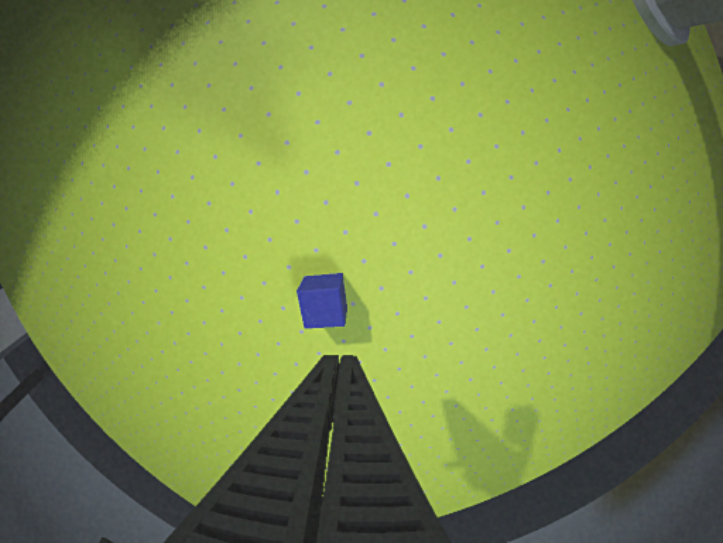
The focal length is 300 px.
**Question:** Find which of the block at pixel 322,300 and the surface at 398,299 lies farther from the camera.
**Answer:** surface at 398,299

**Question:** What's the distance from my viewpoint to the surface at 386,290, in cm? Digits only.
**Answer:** 22.6

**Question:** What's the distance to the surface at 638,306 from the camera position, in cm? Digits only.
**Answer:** 23.0

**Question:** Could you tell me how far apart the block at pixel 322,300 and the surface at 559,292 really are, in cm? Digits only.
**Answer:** 20.1

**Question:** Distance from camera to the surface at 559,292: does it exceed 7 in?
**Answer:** Yes.

